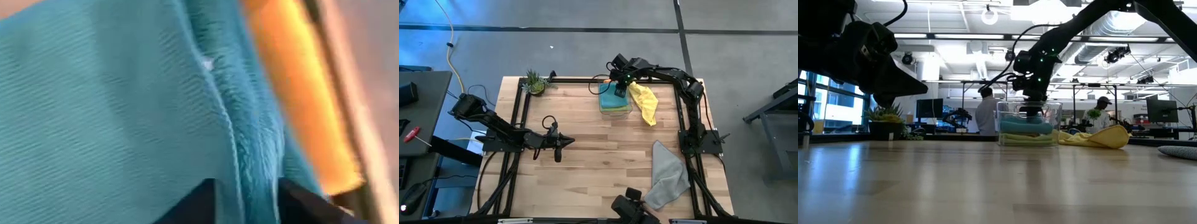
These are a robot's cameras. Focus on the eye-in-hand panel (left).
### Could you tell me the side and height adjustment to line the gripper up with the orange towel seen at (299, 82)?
2.3cm right, 3.8cm up

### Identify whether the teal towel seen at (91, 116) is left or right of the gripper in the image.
left

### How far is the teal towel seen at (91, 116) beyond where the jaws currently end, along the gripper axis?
approx. 1.9cm

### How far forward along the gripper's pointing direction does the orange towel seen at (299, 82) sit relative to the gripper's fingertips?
approx. 2.5cm

